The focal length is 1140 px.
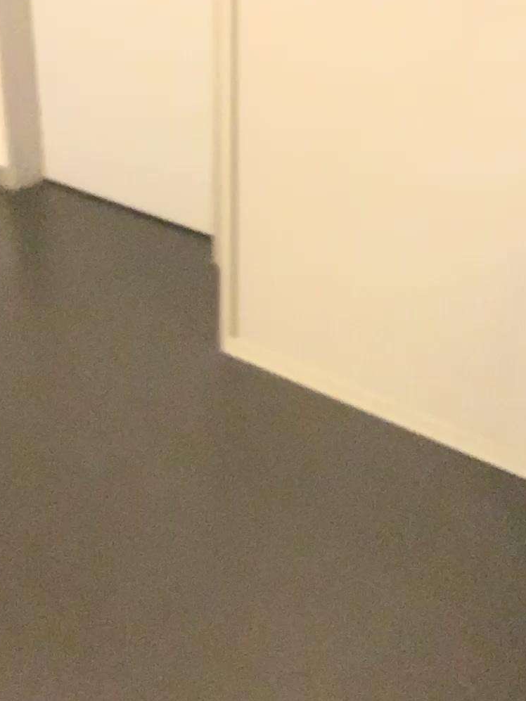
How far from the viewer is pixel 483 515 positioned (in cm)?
237

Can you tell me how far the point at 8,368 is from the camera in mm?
2855

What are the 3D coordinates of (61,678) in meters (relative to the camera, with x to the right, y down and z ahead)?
(-0.34, 0.55, 1.94)

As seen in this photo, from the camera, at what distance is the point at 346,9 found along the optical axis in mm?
2320

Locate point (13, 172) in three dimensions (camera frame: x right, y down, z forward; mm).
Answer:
(-872, -624, 3986)

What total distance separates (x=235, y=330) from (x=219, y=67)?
68 centimetres

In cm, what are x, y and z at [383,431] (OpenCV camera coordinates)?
(28, 19, 264)

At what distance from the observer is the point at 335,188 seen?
8.27ft

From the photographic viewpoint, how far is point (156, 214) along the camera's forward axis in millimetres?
3686

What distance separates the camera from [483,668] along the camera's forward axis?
199 centimetres

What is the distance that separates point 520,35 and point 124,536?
1.23 metres

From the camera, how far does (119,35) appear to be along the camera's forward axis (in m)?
3.52

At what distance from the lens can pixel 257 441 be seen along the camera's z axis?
8.50ft

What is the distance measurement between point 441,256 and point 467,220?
112 millimetres

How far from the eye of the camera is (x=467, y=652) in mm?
2018

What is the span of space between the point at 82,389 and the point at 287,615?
92 cm
